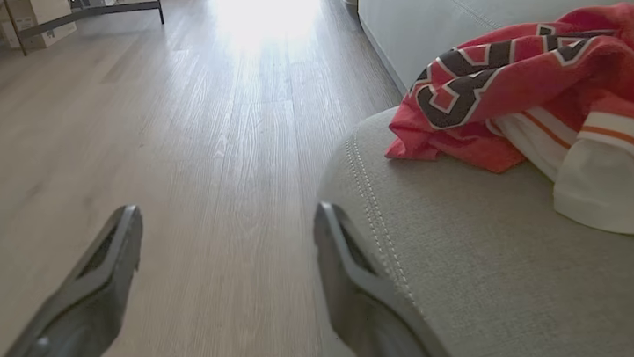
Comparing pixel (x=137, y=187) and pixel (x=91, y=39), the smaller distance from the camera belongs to pixel (x=137, y=187).
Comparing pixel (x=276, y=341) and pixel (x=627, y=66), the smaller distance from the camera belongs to pixel (x=627, y=66).
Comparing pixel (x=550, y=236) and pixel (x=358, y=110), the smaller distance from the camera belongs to pixel (x=550, y=236).
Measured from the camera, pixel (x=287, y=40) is 1783 millimetres away.
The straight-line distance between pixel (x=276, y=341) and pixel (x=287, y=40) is 1386 millimetres.
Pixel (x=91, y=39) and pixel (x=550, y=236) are 2344 millimetres apart.
